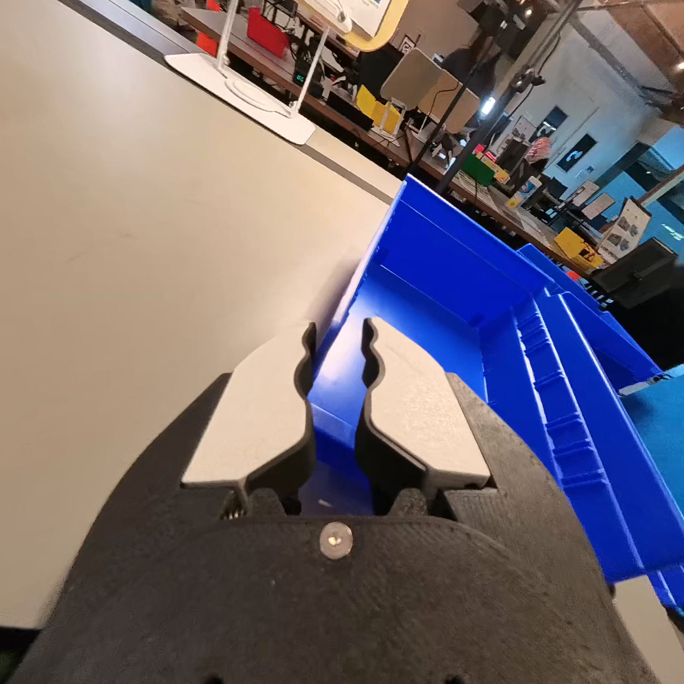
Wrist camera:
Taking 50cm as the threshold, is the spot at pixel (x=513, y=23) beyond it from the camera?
yes

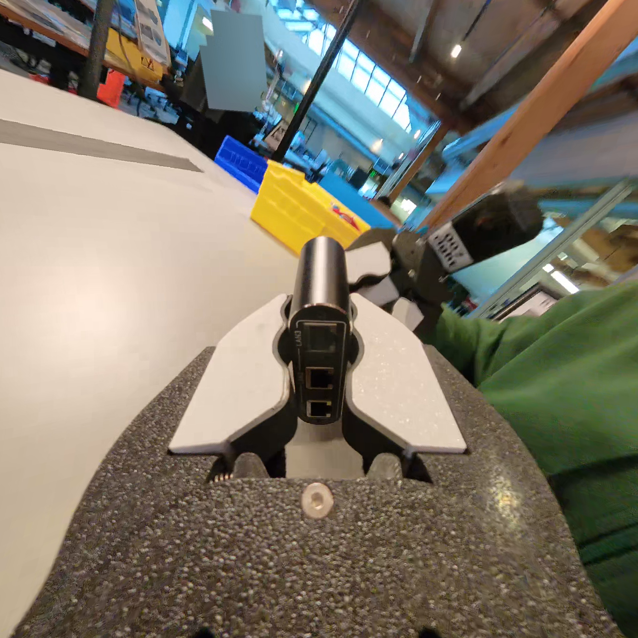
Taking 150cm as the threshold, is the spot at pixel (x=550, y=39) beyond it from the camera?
yes

